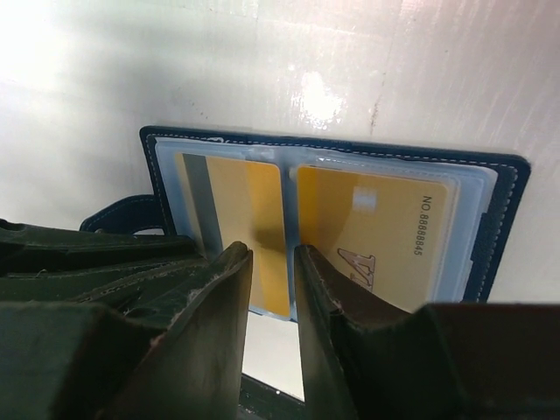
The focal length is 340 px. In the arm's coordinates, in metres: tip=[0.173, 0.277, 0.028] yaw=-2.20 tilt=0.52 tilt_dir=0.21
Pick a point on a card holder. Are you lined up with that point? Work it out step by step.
Card holder: at (500, 175)
Where the gripper would land: (278, 241)
Offset right in the picture ~ 0.076 m
Offset up in the picture ~ 0.045 m
Picture right, in the arm's axes = (cos(yaw), sin(yaw)) = (cos(-2.20), sin(-2.20)) = (-0.589, -0.808)
Picture up, in the arm's axes = (-sin(yaw), cos(yaw)) = (0.808, -0.589)
Move = offset right * picture right + offset up * picture up = 0.076 * (-0.589, -0.808) + 0.045 * (0.808, -0.589) = (-0.008, -0.088) m
Target = tip + move = (0.173, 0.277) + (-0.008, -0.088) = (0.165, 0.189) m
Length of the move = sqrt((-0.008)**2 + (-0.088)**2) = 0.088 m
Lined up (within 0.02 m)? 0.088 >= 0.02, so no
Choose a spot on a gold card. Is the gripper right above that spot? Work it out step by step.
Gold card: at (378, 227)
Where the gripper would land: (278, 241)
Offset right in the picture ~ 0.042 m
Offset up in the picture ~ 0.019 m
Picture right, in the arm's axes = (cos(yaw), sin(yaw)) = (cos(-2.20), sin(-2.20)) = (-0.589, -0.808)
Picture up, in the arm's axes = (-sin(yaw), cos(yaw)) = (0.808, -0.589)
Move = offset right * picture right + offset up * picture up = 0.042 * (-0.589, -0.808) + 0.019 * (0.808, -0.589) = (-0.009, -0.045) m
Target = tip + move = (0.173, 0.277) + (-0.009, -0.045) = (0.164, 0.232) m
Length of the move = sqrt((-0.009)**2 + (-0.045)**2) = 0.046 m
Lined up (within 0.02 m)? 0.046 >= 0.02, so no
